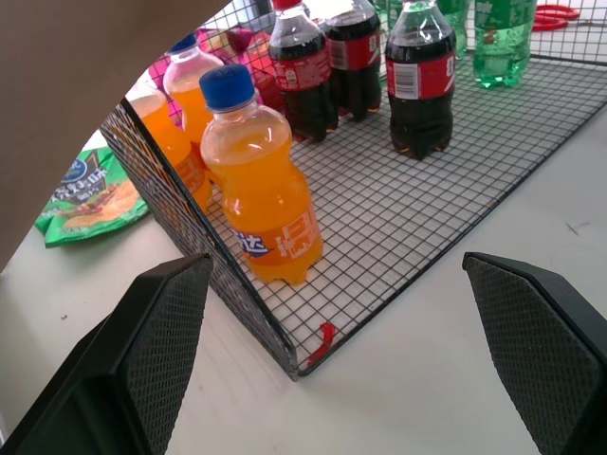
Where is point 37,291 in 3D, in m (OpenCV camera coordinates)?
(-0.260, 0.058, 0.359)

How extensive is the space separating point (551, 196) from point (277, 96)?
29.7cm

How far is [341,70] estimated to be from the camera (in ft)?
1.320

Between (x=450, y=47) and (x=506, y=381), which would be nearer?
(x=506, y=381)

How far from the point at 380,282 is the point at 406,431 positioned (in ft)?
0.340

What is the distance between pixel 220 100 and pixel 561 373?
19.1cm

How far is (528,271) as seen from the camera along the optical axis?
0.080 metres

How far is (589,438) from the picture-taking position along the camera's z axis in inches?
2.38

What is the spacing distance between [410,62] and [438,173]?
10.4 cm

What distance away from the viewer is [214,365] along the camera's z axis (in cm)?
25.7

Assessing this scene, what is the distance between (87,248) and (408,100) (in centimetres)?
35.4

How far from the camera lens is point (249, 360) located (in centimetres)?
25.3

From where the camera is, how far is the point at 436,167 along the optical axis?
1.174 feet

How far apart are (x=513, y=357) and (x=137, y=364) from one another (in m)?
0.077

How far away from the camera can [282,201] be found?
0.241m

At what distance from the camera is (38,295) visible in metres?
0.355

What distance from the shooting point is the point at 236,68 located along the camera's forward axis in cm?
20.5

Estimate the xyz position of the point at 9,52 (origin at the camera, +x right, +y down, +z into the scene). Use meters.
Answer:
(-0.086, -0.053, 0.107)

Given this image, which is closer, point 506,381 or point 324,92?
point 506,381

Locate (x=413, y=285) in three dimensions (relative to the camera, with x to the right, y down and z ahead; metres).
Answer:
(0.079, 0.039, 0.266)

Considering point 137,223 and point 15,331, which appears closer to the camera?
point 15,331

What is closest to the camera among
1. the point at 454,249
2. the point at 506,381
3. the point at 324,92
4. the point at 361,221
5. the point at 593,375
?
the point at 593,375

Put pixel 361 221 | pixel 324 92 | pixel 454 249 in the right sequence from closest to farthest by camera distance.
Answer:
pixel 454 249, pixel 361 221, pixel 324 92
